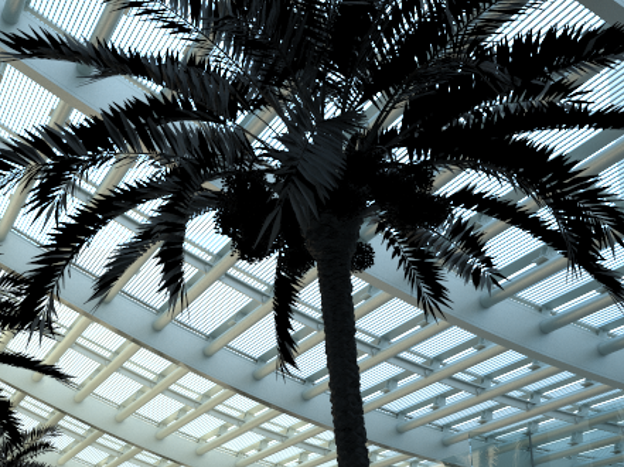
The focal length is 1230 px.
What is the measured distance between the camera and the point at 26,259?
806 inches

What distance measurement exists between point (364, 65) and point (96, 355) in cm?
1575

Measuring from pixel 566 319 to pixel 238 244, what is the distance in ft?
25.3

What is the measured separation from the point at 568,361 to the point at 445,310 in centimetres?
195

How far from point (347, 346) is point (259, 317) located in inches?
391

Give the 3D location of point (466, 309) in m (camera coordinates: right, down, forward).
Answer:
(2.01, 0.98, 16.25)

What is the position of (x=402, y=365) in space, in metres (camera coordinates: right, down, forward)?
(1.41, 2.03, 19.25)

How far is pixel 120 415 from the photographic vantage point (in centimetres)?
2601

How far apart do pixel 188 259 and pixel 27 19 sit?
179 inches

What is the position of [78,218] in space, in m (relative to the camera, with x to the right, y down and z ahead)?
(-1.75, -0.09, 9.54)

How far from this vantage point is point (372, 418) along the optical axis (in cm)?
2203

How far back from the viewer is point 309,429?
23.5 metres

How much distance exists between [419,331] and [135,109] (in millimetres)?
8765

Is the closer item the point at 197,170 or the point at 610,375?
the point at 197,170

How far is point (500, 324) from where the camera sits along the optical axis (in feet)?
53.8

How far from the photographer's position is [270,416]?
2302 cm

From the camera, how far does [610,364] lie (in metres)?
16.9

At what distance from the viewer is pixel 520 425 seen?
22.0 meters

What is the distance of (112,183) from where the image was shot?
17065 mm
